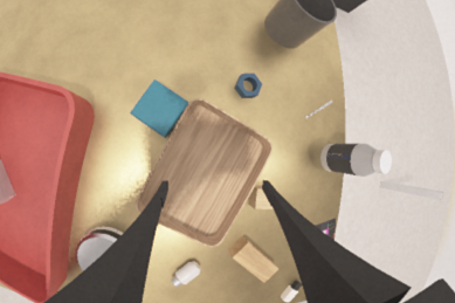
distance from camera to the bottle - 23.4 cm
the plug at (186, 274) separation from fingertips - 19.5 cm
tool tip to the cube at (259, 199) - 14.9 cm
